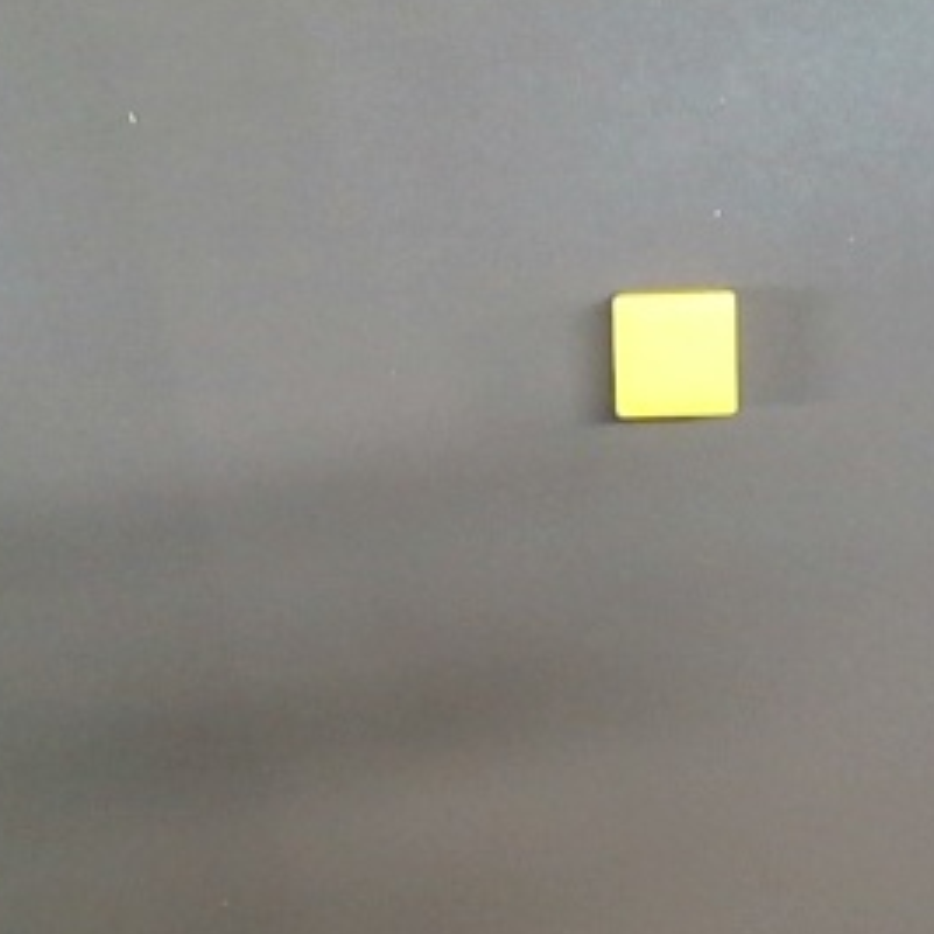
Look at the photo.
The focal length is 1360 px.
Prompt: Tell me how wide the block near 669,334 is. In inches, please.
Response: around 2.0 inches

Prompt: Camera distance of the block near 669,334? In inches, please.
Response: around 21.5 inches

